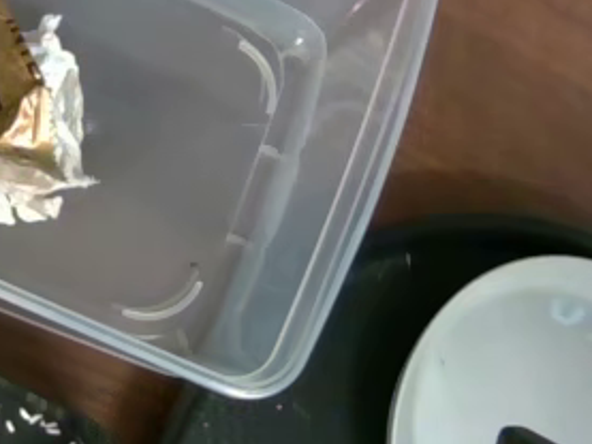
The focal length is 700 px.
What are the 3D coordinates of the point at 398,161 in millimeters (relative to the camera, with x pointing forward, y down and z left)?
(374, -31, -50)

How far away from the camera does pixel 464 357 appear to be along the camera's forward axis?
0.358 meters

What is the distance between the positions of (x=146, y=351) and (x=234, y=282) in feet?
0.351

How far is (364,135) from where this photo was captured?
26.4 cm

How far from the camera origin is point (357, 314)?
34.5cm

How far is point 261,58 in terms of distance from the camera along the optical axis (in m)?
0.351

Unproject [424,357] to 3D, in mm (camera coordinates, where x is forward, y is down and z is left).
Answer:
(342, 64, -58)

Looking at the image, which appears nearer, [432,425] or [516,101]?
[432,425]

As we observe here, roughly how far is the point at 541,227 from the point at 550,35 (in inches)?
4.80

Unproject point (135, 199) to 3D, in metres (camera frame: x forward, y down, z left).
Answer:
(0.314, -0.010, 0.074)

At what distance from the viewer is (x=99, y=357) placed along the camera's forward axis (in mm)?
300

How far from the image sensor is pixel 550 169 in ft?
1.337

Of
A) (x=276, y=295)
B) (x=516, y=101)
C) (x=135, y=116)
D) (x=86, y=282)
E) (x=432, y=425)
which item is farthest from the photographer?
(x=516, y=101)

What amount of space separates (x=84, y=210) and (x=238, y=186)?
0.244ft

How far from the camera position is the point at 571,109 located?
1.381 feet

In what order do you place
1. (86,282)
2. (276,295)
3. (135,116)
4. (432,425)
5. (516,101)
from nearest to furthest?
1. (276,295)
2. (86,282)
3. (135,116)
4. (432,425)
5. (516,101)

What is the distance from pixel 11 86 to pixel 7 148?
0.086ft

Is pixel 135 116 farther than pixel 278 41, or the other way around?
pixel 278 41

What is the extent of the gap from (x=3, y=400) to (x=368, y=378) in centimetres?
16.9

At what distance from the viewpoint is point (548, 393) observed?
0.371 m

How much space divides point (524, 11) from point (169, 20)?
208 millimetres

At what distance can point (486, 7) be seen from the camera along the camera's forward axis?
16.33 inches

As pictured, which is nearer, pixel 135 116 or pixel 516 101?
pixel 135 116
